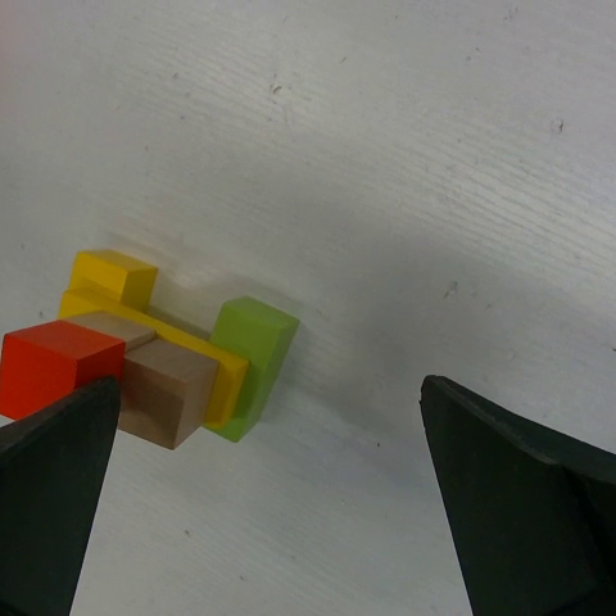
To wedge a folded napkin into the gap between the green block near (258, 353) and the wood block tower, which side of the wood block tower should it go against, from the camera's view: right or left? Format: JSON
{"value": "right"}

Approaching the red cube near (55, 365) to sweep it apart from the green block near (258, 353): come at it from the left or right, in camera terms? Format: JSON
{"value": "right"}

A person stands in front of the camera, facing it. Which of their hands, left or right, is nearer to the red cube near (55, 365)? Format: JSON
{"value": "right"}

